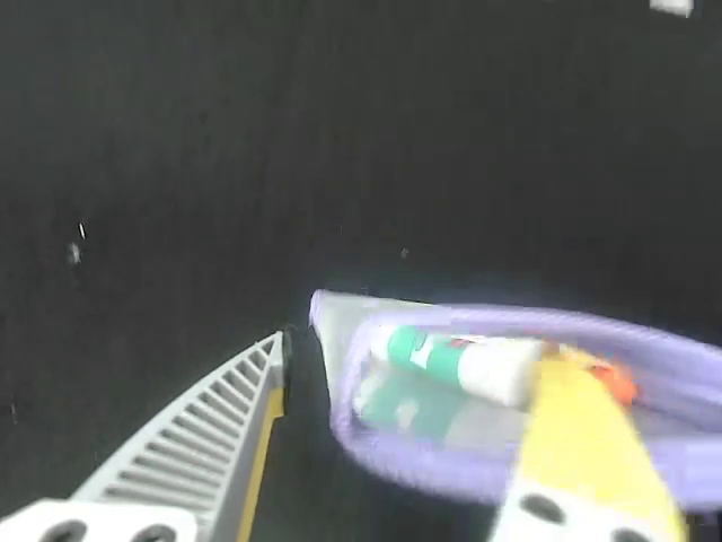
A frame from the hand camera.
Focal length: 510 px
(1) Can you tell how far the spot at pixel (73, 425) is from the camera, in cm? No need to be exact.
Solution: 29
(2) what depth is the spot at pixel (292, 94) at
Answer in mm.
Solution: 349
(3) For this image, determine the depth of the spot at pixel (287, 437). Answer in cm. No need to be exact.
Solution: 30
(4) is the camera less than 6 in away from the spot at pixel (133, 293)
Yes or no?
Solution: no
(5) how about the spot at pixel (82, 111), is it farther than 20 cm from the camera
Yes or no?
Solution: yes
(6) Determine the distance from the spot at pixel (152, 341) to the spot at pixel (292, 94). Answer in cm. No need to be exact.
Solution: 18
